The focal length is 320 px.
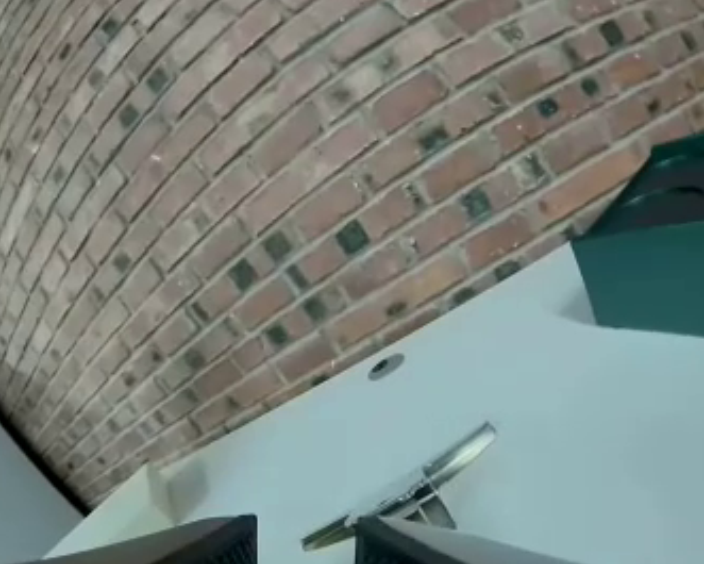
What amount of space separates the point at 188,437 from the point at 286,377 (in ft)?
1.016

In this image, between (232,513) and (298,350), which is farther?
(298,350)

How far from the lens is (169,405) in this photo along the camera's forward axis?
594 mm

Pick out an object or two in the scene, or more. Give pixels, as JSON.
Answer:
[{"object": "clip", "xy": [407, 488]}]

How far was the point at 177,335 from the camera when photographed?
557 mm

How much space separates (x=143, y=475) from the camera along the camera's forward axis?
0.425 metres

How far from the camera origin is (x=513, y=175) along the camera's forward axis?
465 millimetres

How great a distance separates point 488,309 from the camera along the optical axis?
416mm

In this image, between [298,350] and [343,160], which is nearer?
[343,160]

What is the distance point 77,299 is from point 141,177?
318mm

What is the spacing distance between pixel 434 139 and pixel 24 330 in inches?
40.40

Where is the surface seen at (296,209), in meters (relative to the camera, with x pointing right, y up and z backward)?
(-0.084, 0.114, -0.499)

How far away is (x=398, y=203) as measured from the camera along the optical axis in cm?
48.7

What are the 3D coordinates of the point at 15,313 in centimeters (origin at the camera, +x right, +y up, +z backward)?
(-87.4, -3.1, -58.0)

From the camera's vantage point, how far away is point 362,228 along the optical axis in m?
0.498

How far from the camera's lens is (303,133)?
18.76 inches

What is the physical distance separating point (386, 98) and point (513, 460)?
1.552 ft

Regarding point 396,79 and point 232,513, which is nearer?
point 232,513
